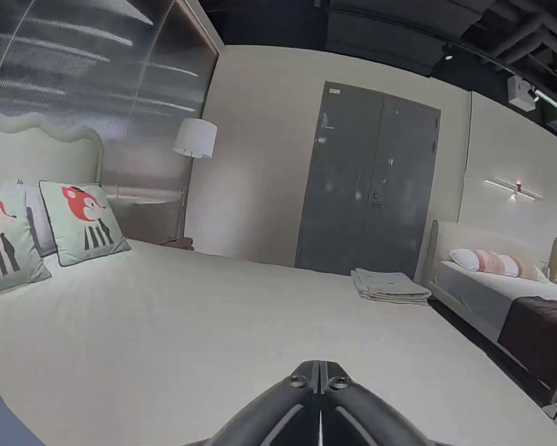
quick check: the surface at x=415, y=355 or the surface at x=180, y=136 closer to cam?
surface at x=415, y=355
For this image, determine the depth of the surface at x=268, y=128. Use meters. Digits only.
2.83
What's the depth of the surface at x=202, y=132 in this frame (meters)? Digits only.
2.15
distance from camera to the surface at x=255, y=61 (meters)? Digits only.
2.81
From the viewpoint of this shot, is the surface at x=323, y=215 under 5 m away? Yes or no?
Yes.
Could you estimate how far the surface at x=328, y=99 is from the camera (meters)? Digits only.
2.73
